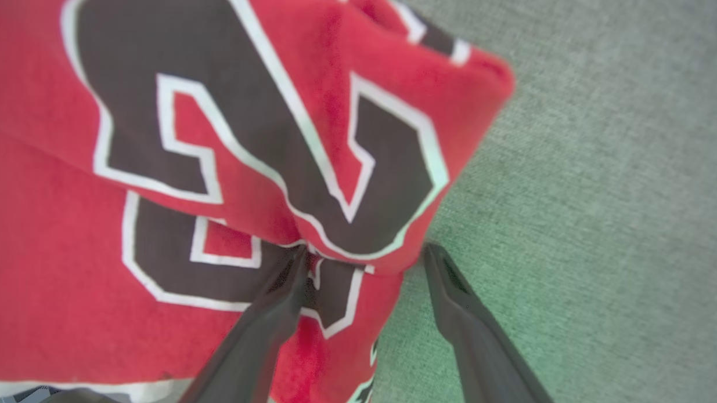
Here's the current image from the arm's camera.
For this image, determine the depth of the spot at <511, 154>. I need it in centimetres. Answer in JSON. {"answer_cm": 8.5}
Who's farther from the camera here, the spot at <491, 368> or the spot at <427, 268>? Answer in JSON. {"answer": "spot at <427, 268>"}
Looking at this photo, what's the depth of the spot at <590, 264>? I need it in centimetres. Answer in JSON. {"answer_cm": 9.0}
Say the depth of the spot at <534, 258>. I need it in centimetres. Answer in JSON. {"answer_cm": 9.1}
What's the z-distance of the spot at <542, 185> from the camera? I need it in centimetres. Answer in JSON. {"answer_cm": 8.6}
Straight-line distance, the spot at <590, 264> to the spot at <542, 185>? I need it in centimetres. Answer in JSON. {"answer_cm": 3.2}
